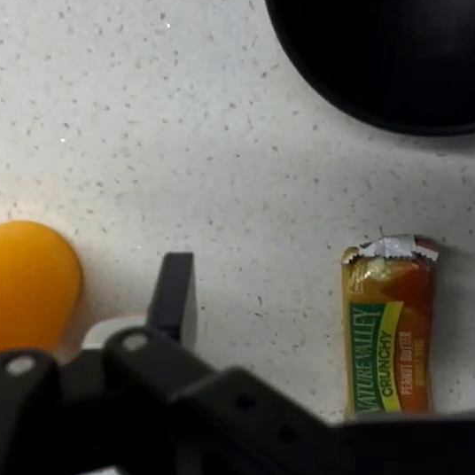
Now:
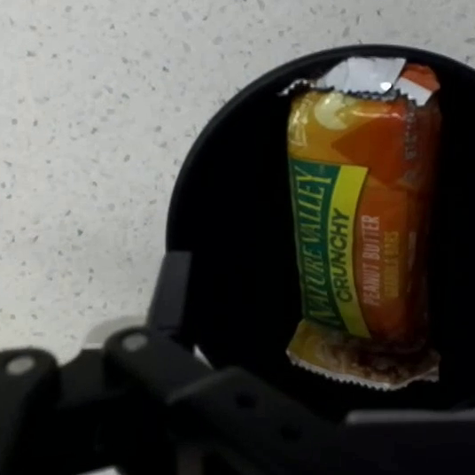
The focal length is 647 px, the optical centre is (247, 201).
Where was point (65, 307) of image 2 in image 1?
[154, 92]
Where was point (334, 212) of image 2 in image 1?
moved
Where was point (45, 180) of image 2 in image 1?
out of view
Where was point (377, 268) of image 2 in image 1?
moved
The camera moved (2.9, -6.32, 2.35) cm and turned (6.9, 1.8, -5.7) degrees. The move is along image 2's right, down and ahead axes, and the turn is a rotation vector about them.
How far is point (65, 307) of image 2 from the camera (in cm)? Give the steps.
Same point in image 1: (154, 92)
Lens distortion: small
With the camera's turn undone = (154, 92) rotated by (-6.9, -1.8, 5.7) degrees = (142, 161)
Parallax in y = 161 − 307 = -146 px
Pixels from centre = 161 − 201 = -40 px
Depth = (focal length × move down − pixels from centre × move ahead) / parallax = (647 × (-6.32) − (-40) × 2.35) / (-146) = (-4089.04 − (-94)) / (-146) = -3995.04 / (-146) = 27.4 cm
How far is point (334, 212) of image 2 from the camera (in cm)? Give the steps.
Same point in image 1: it moved, so can't triangulate
Depth ≈ 19.0 cm
